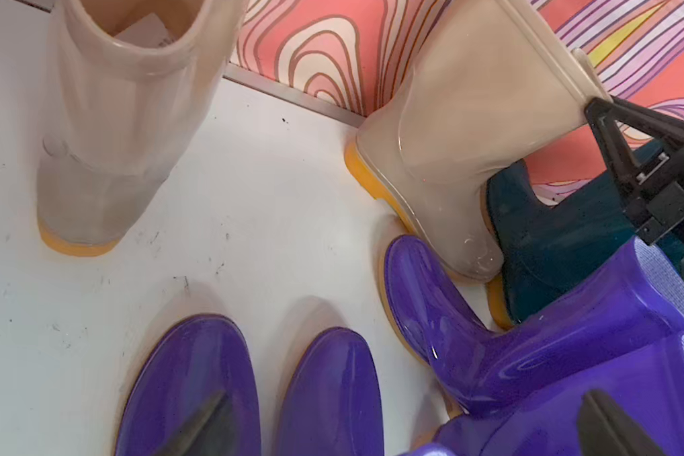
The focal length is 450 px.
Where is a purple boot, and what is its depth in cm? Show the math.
Location: (330, 444)
Edge pixels: (278, 415), (381, 410)
Size in the image = √((381 − 278)² + (415 − 410)²) = 103 px
True size ≈ 8.3 cm
Distance from the camera = focal length × true size ÷ size in the image = 450 × 8.3 ÷ 103 = 36.3 cm
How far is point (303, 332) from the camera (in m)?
0.413
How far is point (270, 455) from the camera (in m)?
0.353
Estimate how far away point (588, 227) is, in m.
0.485
